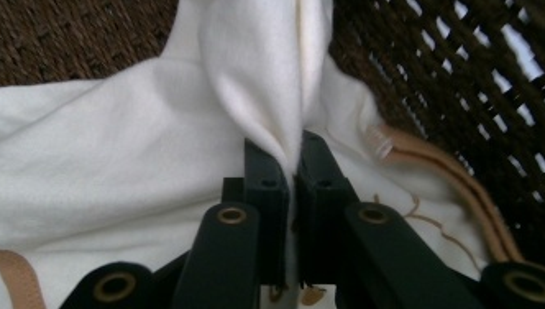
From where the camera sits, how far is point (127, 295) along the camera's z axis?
0.185ft

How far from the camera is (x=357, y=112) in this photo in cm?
15.6

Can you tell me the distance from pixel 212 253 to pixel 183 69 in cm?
8.8

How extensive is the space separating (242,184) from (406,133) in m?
0.09

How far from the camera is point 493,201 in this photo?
142 mm

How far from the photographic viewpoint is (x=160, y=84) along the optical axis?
0.431ft

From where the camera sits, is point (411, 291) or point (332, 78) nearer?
point (411, 291)

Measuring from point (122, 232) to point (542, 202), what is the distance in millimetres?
149

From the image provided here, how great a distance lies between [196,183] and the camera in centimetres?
12.0

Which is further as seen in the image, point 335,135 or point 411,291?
point 335,135

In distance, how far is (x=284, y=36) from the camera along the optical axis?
0.09 metres

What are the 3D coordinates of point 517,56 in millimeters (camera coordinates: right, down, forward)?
(72, -29, 109)

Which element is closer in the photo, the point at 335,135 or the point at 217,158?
the point at 217,158

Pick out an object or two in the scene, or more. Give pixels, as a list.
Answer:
- tan edge band (25,288)

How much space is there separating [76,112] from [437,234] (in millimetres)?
144

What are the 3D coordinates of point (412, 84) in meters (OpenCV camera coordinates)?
(0.061, -0.031, 0.159)

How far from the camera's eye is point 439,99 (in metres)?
0.15

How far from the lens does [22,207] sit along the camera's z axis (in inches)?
4.43
